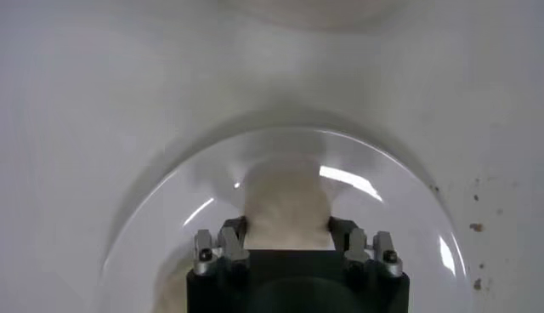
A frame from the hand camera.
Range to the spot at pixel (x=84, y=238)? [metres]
~0.234 m
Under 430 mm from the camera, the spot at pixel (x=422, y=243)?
yes
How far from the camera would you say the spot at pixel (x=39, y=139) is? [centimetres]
~23.4 cm
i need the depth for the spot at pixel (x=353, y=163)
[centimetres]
~24.0 cm
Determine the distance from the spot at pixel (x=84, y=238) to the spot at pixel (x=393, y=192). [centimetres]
~27.1 cm
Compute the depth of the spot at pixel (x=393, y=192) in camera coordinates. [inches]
~9.8 in
